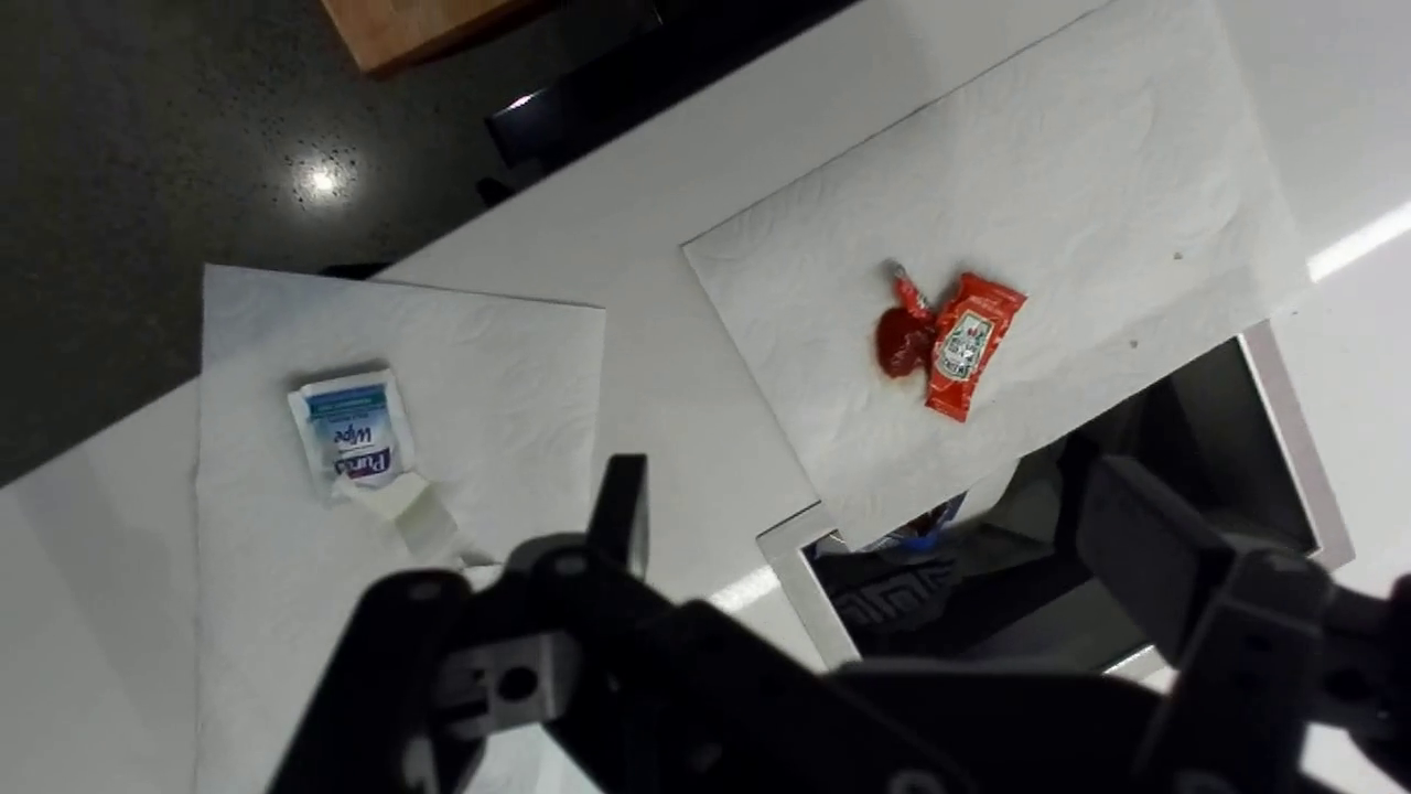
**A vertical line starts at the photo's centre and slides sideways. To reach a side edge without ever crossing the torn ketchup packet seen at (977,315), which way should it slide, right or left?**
left

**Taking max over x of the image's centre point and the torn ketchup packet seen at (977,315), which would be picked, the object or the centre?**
the object

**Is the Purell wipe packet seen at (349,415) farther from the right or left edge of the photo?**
right

